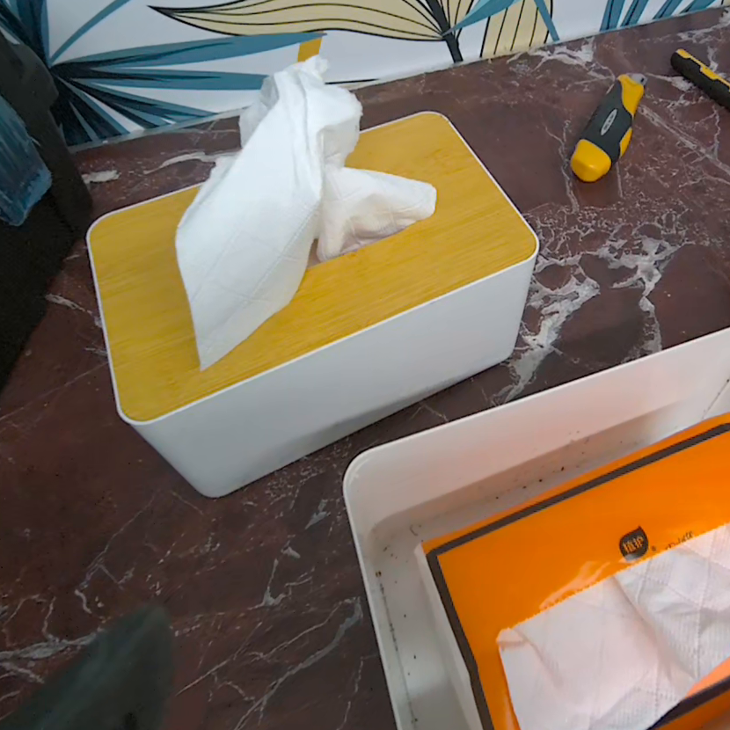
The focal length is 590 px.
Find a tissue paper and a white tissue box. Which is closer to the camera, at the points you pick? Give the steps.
Tissue paper: at (620, 649), depth ≈ 21.5 cm
White tissue box: at (403, 315), depth ≈ 28.5 cm
Depths: 21.5 < 28.5
Answer: tissue paper
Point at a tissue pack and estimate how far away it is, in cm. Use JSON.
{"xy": [520, 561], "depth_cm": 23.3}
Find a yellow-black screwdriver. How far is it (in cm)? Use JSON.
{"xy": [608, 132], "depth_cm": 47.9}
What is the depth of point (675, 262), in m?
0.430
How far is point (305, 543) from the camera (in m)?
0.314
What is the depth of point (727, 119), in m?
0.528
